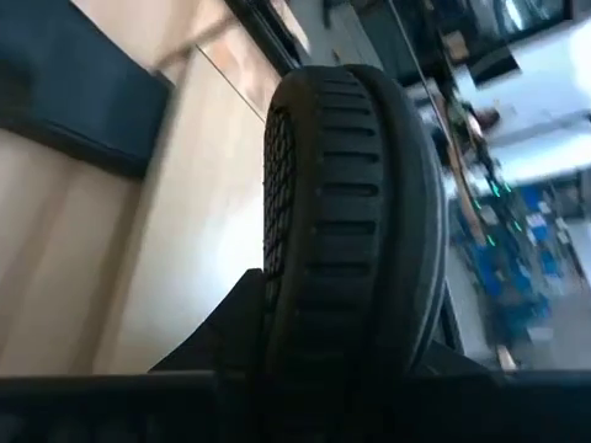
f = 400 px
1. Is it the case that the point at [432, 46] is closer to the camera than the point at [296, 65]? Return JSON.
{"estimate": false}
2. How far is the point at [388, 131] from where the picture was taken in m? Return JSON.
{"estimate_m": 0.07}
3. How far is the point at [432, 46] from the point at [411, 28] in m? Return JSON.
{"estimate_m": 0.39}
4. Could you estimate how far the point at [537, 31] is from the camera in m? Return JSON.
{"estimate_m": 4.09}
5. What's the camera's distance to the point at [411, 28] in m? Return JSON.
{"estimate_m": 4.21}
6. please estimate depth for the point at [581, 80]
[m] Return JSON.
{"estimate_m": 4.10}
7. Give me the range from the camera to the point at [555, 279]. [m] Return JSON.
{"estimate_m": 4.67}
